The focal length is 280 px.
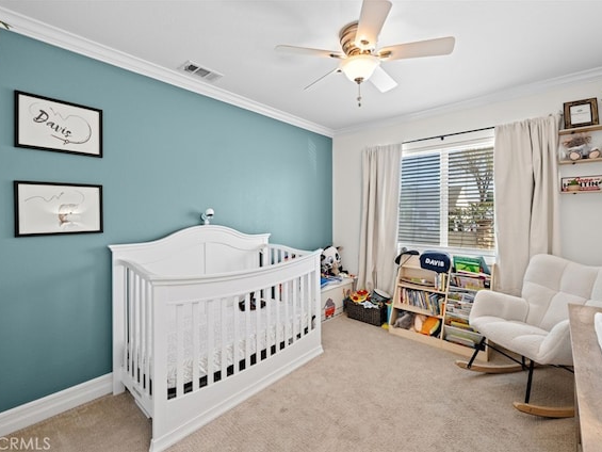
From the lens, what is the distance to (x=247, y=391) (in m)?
2.02

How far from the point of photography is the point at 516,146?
2.62m

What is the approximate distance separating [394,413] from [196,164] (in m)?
2.48

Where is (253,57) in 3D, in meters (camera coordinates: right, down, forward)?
(-0.35, -1.26, 2.13)

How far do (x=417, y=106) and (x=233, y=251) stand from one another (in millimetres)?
2478

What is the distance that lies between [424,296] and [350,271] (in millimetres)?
1165

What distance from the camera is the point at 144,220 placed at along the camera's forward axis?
2.28 m

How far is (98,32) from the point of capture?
1.87 meters

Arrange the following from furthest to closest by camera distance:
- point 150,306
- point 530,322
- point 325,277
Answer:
point 325,277 → point 530,322 → point 150,306

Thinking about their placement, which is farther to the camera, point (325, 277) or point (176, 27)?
point (325, 277)

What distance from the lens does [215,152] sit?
2.75m

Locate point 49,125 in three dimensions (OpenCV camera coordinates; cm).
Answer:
(-160, -64, 186)

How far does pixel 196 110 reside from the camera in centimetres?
260

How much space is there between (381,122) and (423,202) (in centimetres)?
113

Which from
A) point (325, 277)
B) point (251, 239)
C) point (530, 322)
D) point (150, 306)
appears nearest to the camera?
point (150, 306)

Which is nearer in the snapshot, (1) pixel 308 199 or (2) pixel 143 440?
(2) pixel 143 440

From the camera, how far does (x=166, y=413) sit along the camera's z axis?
1.62m

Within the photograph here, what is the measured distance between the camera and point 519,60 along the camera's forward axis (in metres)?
2.13

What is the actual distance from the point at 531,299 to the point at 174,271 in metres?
2.95

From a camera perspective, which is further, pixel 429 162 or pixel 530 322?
pixel 429 162

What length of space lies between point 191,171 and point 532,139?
309 cm

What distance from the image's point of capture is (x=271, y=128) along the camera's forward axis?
10.7 ft

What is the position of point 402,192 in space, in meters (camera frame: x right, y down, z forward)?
(1.26, -0.42, 3.51)
